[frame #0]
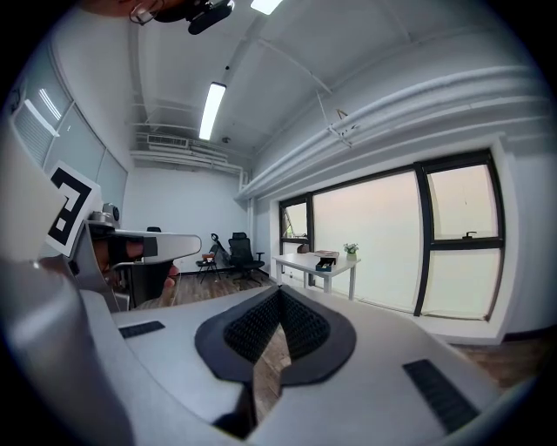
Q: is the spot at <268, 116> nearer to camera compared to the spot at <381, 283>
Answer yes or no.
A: no
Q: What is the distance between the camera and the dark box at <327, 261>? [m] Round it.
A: It's 1.2 metres away.
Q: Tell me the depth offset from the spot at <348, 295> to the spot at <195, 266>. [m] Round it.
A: 1.1 metres more distance.
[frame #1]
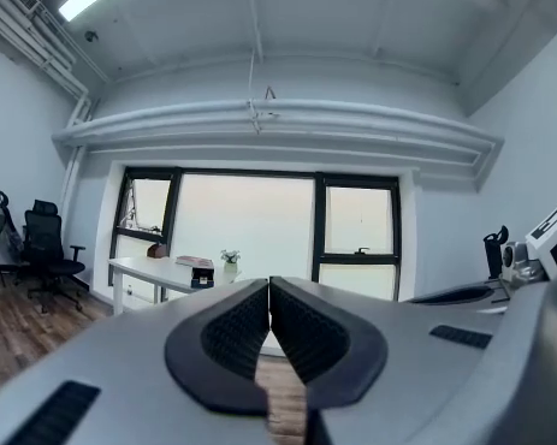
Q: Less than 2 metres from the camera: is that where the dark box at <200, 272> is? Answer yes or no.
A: yes
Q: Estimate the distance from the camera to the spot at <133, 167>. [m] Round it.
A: Somewhere near 2.0 metres.
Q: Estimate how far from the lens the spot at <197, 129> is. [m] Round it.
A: About 1.4 metres.
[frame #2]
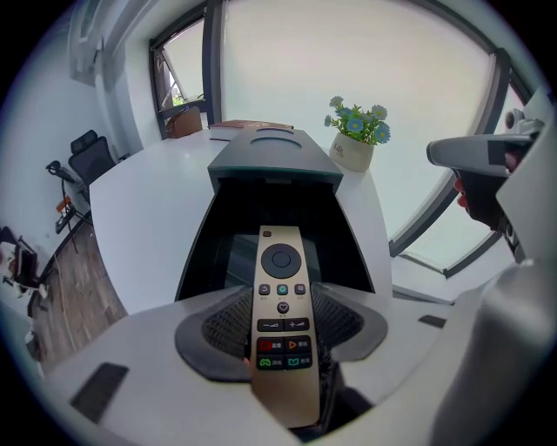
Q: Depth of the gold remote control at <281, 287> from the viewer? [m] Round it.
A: About 0.1 metres from the camera.
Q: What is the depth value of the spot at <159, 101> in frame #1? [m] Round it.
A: Around 1.6 metres.
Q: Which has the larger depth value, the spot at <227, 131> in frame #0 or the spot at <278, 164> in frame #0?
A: Looks like the spot at <227, 131> in frame #0.
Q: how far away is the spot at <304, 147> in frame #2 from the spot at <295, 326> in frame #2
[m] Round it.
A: They're about 0.2 metres apart.
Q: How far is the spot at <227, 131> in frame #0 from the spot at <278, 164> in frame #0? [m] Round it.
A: ~1.9 metres
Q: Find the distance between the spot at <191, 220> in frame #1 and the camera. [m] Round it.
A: Looks like 2.0 metres.
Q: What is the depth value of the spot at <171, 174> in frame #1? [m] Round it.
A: Approximately 1.9 metres.
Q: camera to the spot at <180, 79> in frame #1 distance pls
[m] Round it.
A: 1.6 metres.
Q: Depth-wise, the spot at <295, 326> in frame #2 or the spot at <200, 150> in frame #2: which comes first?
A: Looks like the spot at <295, 326> in frame #2.
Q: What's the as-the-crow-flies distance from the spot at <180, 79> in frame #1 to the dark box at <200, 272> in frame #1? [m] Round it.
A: Roughly 2.3 metres.
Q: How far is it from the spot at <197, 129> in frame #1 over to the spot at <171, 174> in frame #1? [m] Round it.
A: Roughly 0.8 metres in a straight line.
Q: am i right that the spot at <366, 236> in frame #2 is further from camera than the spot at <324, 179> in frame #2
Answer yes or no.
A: yes
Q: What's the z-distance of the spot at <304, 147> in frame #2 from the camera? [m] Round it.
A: Around 0.2 metres.
